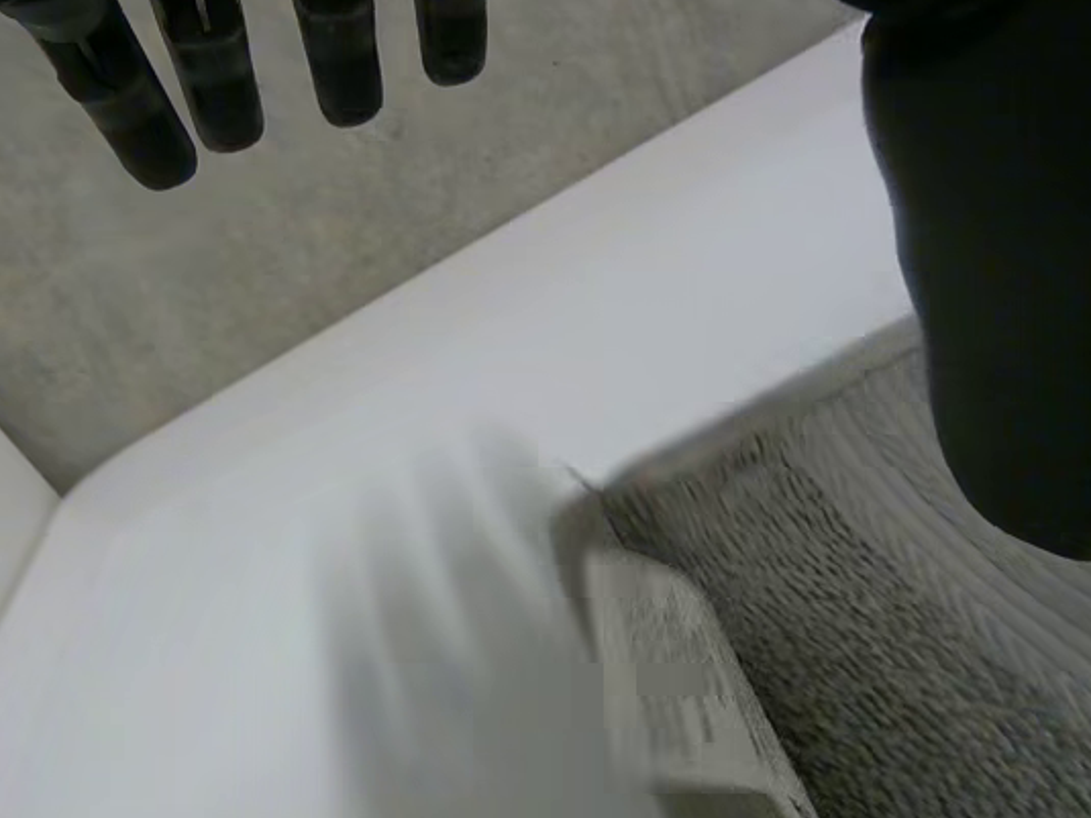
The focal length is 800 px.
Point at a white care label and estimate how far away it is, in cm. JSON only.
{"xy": [688, 725], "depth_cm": 17.6}
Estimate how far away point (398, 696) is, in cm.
23.6
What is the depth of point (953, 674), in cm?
16.1
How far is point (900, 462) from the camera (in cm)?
21.5
